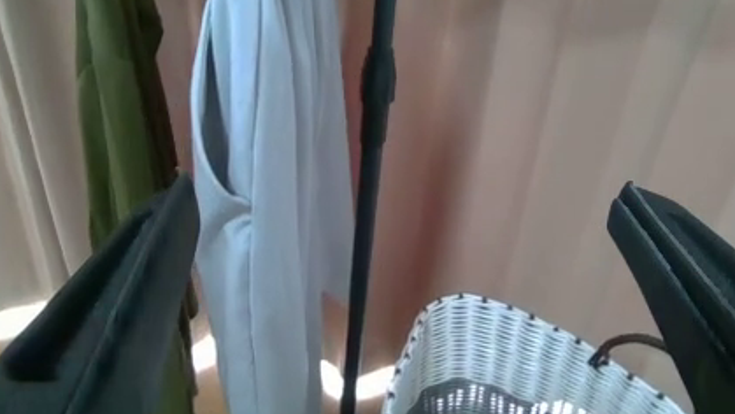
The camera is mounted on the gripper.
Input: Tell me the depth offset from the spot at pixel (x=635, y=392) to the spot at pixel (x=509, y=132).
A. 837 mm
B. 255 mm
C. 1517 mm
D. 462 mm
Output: B
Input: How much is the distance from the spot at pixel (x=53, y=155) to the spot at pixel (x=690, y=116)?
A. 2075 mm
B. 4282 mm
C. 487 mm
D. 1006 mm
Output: D
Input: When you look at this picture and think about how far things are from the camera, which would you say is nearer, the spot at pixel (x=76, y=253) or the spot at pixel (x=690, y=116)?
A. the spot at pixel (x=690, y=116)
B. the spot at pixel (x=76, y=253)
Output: A
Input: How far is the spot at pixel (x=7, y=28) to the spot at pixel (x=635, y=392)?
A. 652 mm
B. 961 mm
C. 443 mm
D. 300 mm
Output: B
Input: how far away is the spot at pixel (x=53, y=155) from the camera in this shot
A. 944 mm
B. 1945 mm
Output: A
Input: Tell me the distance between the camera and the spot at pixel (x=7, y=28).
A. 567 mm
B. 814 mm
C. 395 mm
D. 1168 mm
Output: B
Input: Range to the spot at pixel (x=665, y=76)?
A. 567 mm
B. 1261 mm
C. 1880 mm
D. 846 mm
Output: D
